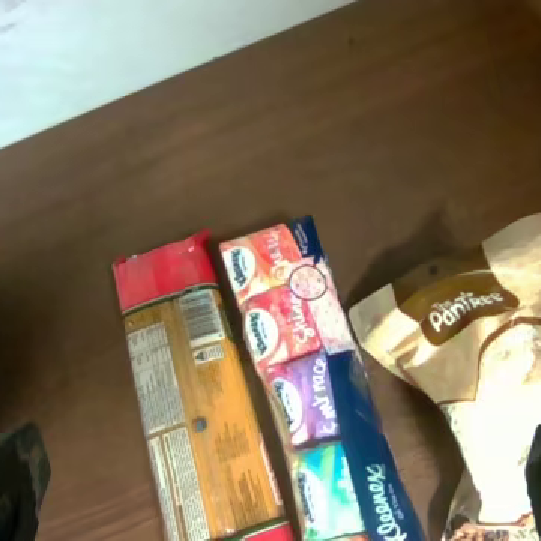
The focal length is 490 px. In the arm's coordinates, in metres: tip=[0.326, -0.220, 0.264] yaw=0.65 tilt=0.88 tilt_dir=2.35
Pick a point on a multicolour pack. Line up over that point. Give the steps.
Multicolour pack: at (347, 489)
Going straight down, the gripper lands at: (344, 481)
Error right in the picture ≈ 0.002 m
Error up in the picture ≈ -0.004 m
Picture right, in the arm's axes = (cos(yaw), sin(yaw)) = (cos(0.65), sin(0.65)) = (0.796, 0.605)
Picture up, in the arm's axes = (-sin(yaw), cos(yaw)) = (-0.605, 0.796)
Move = error right · picture right + error up · picture up = 0.002 · (0.796, 0.605) + (-0.004) · (-0.605, 0.796) = (0.004, -0.002) m
Target = tip + move = (0.326, -0.220) + (0.004, -0.002) = (0.330, -0.222) m
Distance to move = √(0.004² + (-0.002)²) = 0.004 m
Lined up to begin with (within 0.02 m)? 0.004 < 0.02, so yes
